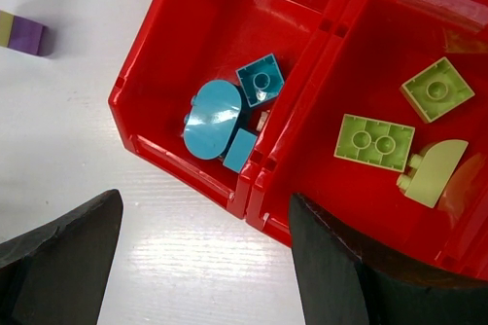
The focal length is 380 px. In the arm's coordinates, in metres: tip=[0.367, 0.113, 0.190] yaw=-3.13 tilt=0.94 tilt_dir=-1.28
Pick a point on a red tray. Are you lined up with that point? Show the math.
Red tray: at (175, 11)
Where the gripper would land if it went straight down: (264, 184)
Gap right in the image ~ -0.066 m
Gap up in the image ~ 0.120 m
Image right, in the arm's axes = (cos(yaw), sin(yaw)) = (cos(-3.13), sin(-3.13)) = (-1.000, -0.012)
Image up, in the arm's axes = (-sin(yaw), cos(yaw)) = (0.012, -1.000)
Move = gap right * image right + gap up * image up = -0.066 * (-1.000, -0.012) + 0.120 * (0.012, -1.000) = (0.067, -0.119) m
Target = tip + move = (0.367, 0.113) + (0.067, -0.119) = (0.434, -0.006) m
Distance to move = sqrt(0.067**2 + (-0.119)**2) = 0.137 m
Lined up (within 0.02 m)? 0.137 >= 0.02, so no
